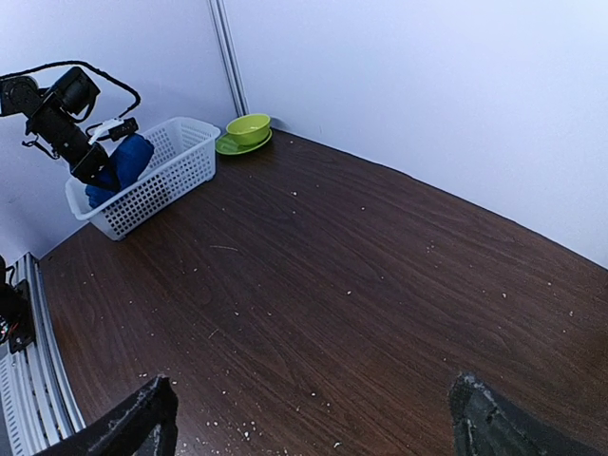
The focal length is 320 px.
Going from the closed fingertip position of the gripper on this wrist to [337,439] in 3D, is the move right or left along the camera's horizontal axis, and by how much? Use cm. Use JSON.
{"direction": "right", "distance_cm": 3.0}

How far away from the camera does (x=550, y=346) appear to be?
1.047 feet

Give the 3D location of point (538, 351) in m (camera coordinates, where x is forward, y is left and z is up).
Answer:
(0.320, -0.295, -0.160)

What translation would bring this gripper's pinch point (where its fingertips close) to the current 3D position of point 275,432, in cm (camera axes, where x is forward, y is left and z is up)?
(21.6, 3.9, -17.6)

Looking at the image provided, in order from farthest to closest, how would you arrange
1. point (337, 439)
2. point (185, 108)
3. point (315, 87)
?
point (185, 108) → point (315, 87) → point (337, 439)

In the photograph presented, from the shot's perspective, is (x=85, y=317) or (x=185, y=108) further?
(x=185, y=108)

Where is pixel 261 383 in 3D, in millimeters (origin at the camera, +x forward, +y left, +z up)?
(356, 57, -190)

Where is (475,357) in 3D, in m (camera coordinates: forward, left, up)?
(0.336, -0.204, -0.161)

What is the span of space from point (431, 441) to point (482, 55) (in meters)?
0.505

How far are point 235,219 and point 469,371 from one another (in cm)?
45.8

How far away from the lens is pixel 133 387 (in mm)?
359

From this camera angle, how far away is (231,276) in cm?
48.6

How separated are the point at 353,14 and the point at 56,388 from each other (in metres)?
0.805

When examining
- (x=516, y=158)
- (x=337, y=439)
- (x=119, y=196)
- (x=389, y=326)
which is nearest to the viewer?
(x=337, y=439)

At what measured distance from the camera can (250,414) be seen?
326 mm

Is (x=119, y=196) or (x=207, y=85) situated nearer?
(x=119, y=196)

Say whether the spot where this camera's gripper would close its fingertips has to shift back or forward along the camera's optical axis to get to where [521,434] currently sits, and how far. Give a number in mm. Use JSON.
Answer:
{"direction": "back", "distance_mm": 40}

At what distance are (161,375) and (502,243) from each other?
545mm

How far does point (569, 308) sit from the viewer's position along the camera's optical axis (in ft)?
1.146

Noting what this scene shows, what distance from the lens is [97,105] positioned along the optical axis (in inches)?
24.75

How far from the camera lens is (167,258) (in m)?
0.535

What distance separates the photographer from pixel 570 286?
0.374 metres

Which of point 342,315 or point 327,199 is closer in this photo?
point 342,315

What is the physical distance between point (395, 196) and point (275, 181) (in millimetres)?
244

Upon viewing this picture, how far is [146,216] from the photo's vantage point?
0.613m

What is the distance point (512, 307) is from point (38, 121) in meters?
0.754

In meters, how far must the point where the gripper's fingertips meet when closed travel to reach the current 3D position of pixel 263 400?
0.294
